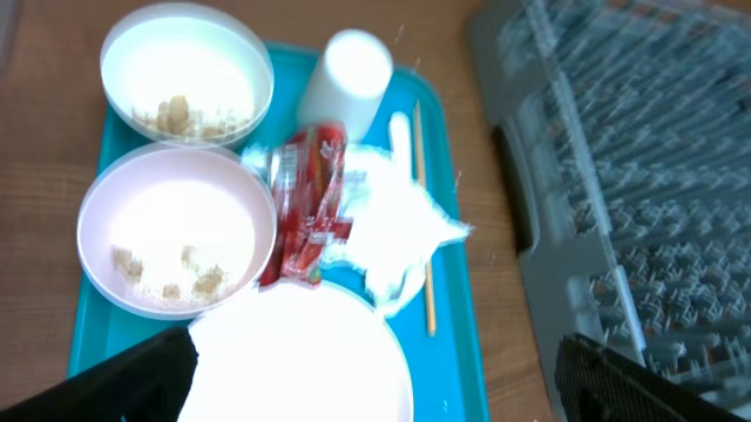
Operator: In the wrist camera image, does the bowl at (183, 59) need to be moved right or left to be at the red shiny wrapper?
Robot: right
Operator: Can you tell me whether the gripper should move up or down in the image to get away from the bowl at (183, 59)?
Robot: down
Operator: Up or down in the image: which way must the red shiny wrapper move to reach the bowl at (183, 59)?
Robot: up
